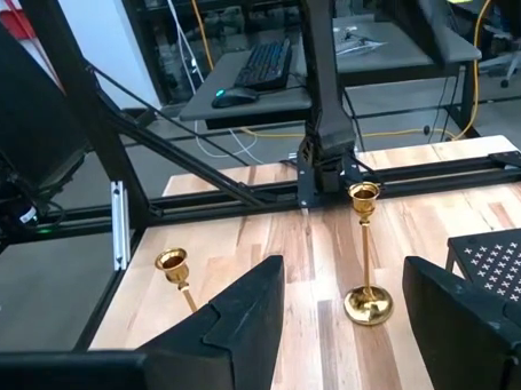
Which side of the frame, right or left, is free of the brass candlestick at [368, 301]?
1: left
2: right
1
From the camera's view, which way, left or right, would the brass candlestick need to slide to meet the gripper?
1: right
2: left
2
